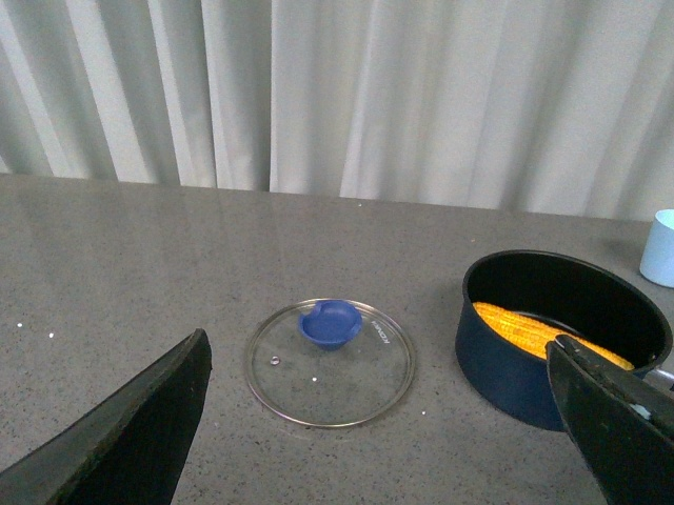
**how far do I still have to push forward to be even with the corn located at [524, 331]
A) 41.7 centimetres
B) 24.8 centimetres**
B

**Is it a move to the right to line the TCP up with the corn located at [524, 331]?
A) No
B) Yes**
B

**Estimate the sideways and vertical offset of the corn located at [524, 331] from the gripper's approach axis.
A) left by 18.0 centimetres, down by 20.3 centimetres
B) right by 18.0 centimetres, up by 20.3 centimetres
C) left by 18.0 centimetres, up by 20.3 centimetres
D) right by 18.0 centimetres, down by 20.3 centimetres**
D

